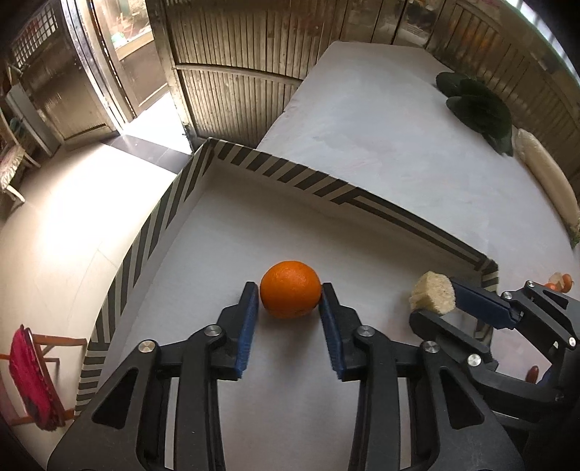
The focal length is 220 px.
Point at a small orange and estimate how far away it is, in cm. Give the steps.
Position in the image: (290, 288)
Edges: (261, 298), (319, 279)
Apparent span = √((319 − 261)² + (298 − 279)²) = 61 px
Real span ≈ 3.0 cm
Depth = focal length × real span ÷ apparent span = 220 × 3.0 ÷ 61 = 10.8 cm
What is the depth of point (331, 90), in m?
0.217
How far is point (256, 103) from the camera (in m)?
0.707
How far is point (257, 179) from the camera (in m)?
0.144
